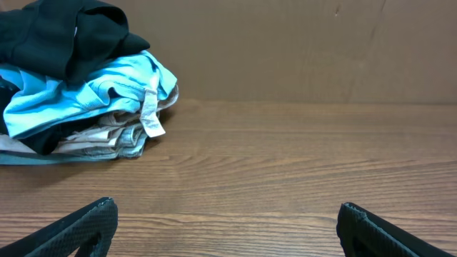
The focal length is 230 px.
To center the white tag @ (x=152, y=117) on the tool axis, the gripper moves 4.9 inches to the left and 3.0 inches down.
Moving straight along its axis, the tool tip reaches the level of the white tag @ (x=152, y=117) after 10.9 inches.
